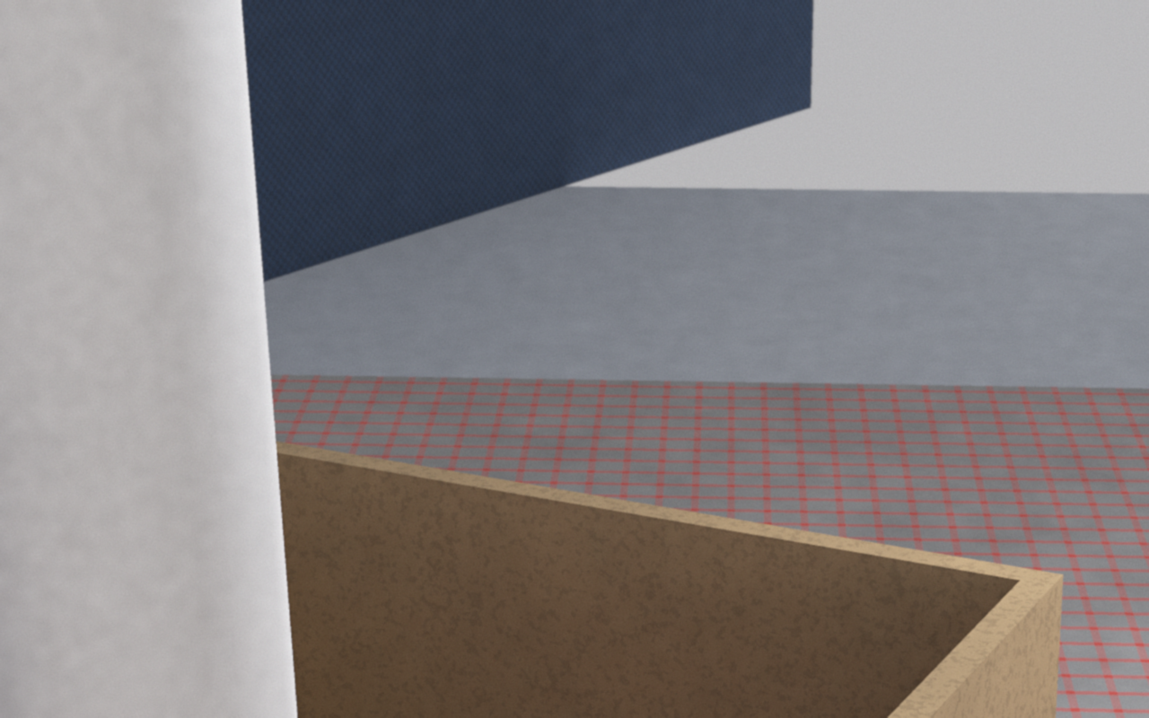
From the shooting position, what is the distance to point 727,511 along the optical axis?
166.6 centimetres

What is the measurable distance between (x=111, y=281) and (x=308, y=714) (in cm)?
60.4

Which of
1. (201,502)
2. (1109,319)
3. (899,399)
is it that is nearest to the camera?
(201,502)

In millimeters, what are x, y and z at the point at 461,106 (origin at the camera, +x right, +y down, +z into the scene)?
(-199, -447, 5277)

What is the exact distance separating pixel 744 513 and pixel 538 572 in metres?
0.47

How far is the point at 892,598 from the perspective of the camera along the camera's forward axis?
1131 millimetres

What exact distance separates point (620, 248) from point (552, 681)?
3.95 m

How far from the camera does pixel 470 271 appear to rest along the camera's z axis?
5004 mm

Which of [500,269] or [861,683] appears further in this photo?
[500,269]

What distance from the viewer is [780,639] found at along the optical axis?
1.16 meters

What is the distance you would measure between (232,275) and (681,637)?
49.8cm

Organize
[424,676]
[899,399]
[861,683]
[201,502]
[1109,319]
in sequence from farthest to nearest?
[1109,319]
[899,399]
[424,676]
[861,683]
[201,502]

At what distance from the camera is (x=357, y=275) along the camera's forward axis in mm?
4982

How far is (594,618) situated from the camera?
3.916 ft

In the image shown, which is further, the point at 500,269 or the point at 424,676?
the point at 500,269

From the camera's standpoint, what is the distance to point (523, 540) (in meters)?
1.20

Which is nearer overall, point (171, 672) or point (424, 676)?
point (171, 672)

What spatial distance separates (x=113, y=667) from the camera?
0.71 metres

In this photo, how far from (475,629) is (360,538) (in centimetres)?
6.2

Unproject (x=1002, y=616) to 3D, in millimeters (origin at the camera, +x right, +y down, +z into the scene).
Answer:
(154, 92, 1071)

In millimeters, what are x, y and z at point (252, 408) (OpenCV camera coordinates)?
(-78, 12, 725)

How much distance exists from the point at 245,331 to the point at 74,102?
0.241ft

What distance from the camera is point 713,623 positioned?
116.9 centimetres
